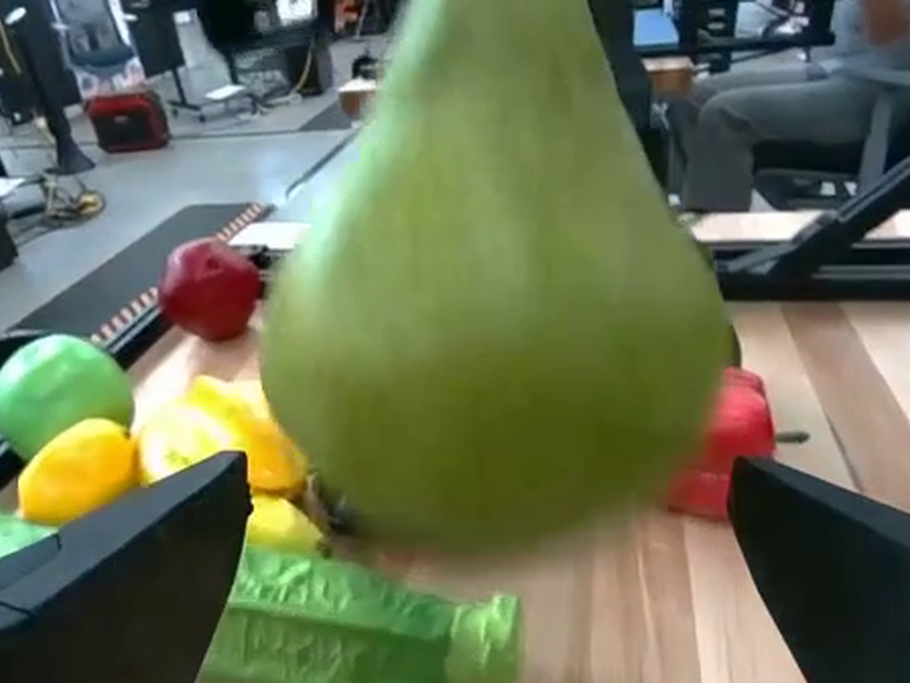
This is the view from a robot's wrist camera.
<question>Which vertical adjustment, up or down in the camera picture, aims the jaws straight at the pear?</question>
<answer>up</answer>
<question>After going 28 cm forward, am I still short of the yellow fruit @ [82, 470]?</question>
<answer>no</answer>
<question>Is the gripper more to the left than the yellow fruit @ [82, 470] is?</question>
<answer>no</answer>
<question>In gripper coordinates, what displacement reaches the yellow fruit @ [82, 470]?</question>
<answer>left by 20.5 cm, down by 11.4 cm and forward by 21.4 cm</answer>
